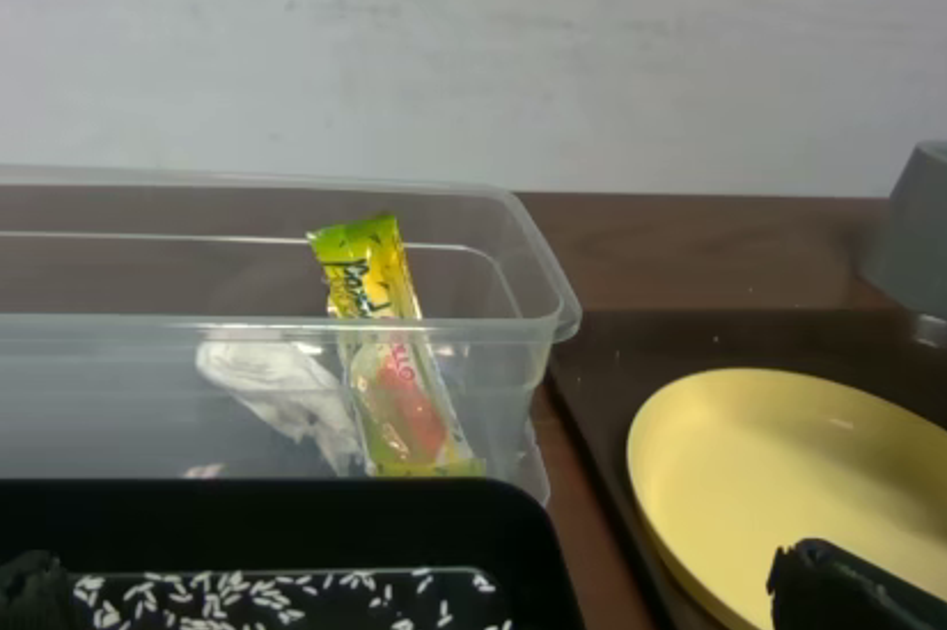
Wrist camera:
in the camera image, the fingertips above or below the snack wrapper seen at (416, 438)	Below.
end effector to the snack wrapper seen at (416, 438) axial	17.0 centimetres.
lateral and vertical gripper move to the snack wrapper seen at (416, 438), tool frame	0.1 centimetres to the left, 9.7 centimetres down.
